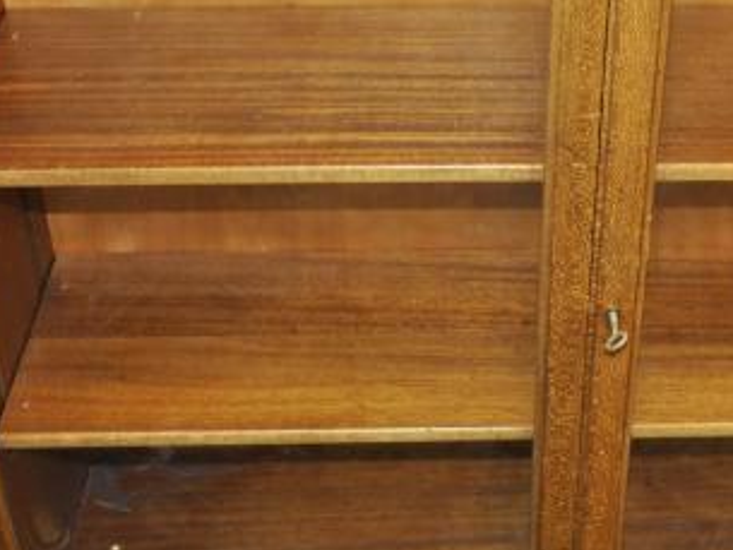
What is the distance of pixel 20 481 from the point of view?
132 cm

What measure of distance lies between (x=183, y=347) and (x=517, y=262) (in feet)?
1.00

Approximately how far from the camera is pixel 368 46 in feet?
3.91

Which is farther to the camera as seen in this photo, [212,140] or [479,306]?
[479,306]

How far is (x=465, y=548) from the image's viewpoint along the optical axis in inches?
57.3

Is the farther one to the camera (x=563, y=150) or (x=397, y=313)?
(x=397, y=313)

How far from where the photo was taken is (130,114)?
1.14 metres

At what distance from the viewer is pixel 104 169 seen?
108cm

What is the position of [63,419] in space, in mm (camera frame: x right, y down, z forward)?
(-249, 119, 1258)

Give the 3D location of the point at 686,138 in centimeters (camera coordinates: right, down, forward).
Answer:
(24, -10, 109)

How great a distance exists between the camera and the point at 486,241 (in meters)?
1.32

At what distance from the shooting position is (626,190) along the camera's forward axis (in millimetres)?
1036

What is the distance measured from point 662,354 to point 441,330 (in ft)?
0.65

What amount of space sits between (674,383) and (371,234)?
0.32 metres

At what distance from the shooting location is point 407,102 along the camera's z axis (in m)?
1.13

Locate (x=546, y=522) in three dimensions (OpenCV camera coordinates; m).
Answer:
(0.15, 0.21, 1.25)

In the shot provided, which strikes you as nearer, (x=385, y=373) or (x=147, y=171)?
(x=147, y=171)

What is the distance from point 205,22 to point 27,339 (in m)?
0.33

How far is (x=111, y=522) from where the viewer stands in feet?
5.02

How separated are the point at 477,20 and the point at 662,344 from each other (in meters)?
0.34

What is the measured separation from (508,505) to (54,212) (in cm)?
53
